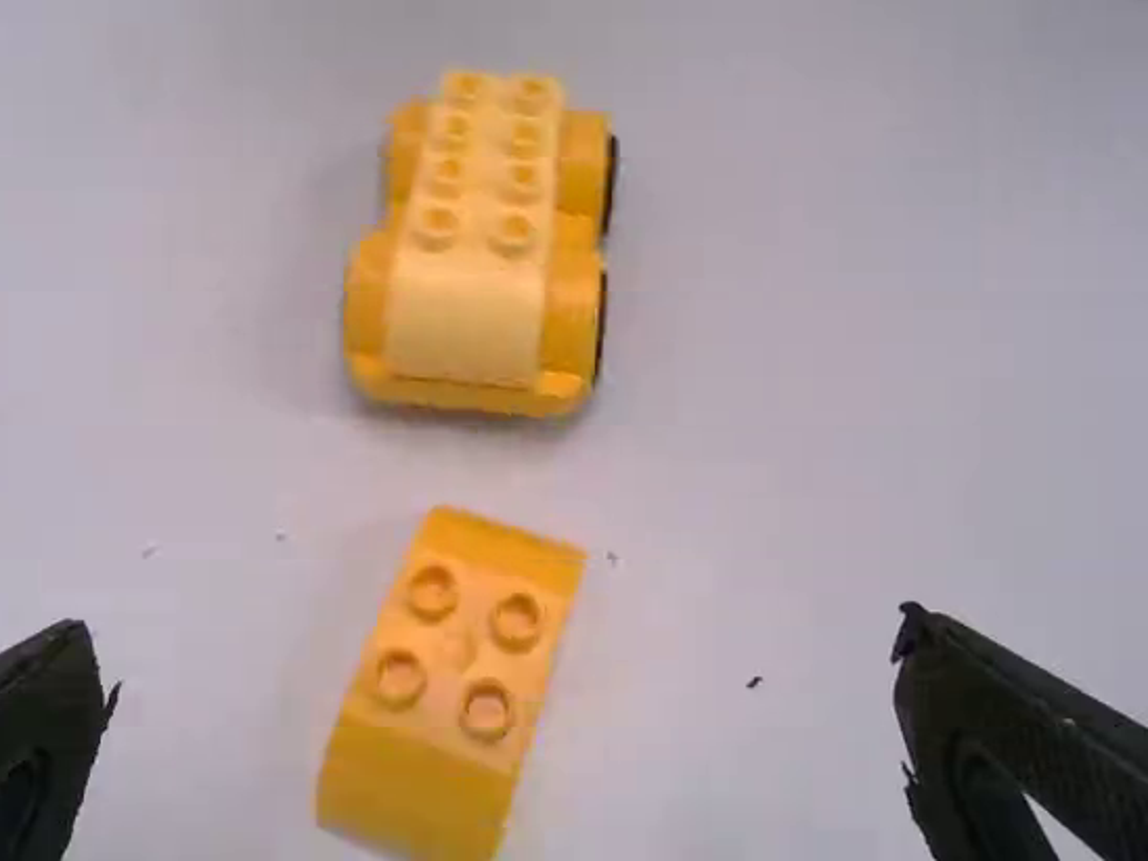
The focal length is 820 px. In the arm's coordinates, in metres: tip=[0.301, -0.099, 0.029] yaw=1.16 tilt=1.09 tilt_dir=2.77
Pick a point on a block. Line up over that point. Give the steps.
Block: pixel (451, 681)
Spot straight below the gripper: (520, 750)
Gap right in the image: about -0.011 m
Gap up in the image: about 0.011 m
Image right, in the arm's axes = (cos(yaw), sin(yaw)) = (cos(1.16), sin(1.16)) = (0.399, 0.917)
Image up, in the arm's axes = (-sin(yaw), cos(yaw)) = (-0.917, 0.399)
Move = gap right * image right + gap up * image up = -0.011 * (0.399, 0.917) + 0.011 * (-0.917, 0.399) = (-0.014, -0.006) m
Target = tip + move = (0.301, -0.099) + (-0.014, -0.006) = (0.287, -0.105) m
Distance to move = sqrt((-0.014)^2 + (-0.006)^2) = 0.015 m
Already lined up (within 0.02 m)? 0.015 < 0.02, so yes
